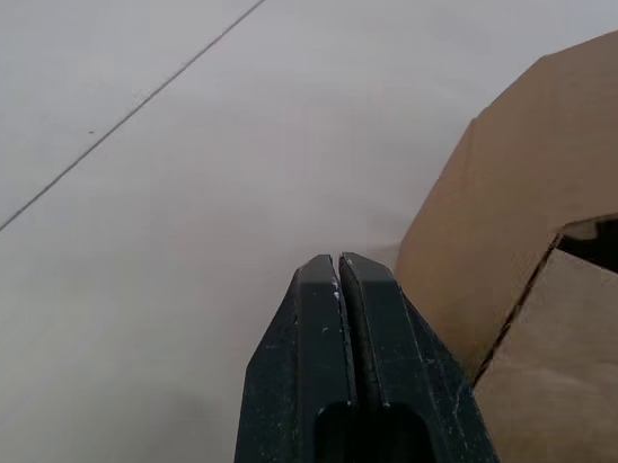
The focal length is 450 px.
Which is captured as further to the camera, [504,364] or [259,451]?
[504,364]

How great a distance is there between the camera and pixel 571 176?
0.081 m

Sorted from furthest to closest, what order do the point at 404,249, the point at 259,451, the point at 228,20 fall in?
1. the point at 228,20
2. the point at 404,249
3. the point at 259,451

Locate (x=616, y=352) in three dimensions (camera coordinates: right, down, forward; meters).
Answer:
(0.053, 0.021, 0.078)

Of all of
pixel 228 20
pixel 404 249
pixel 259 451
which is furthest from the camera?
pixel 228 20

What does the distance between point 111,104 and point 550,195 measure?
216mm

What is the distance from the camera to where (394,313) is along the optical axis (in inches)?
2.69

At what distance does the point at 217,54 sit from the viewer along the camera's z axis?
0.270 m

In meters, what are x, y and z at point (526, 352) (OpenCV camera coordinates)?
(0.038, 0.021, 0.078)

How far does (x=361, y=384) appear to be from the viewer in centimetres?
6.2

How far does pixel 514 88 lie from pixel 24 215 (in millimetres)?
183

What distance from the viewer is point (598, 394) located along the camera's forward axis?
74 millimetres

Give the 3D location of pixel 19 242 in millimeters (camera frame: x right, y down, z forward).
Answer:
(-112, 4, 169)

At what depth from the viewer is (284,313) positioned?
74 mm

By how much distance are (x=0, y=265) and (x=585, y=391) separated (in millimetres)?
183

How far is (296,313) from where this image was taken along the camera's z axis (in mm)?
72

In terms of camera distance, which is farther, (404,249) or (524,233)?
(404,249)

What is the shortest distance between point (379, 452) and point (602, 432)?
46 mm

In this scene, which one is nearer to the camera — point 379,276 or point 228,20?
point 379,276

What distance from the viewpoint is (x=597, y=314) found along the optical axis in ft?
0.262

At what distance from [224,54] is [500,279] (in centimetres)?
24.2

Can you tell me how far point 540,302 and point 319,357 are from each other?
0.159 ft

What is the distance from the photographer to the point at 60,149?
0.204 meters
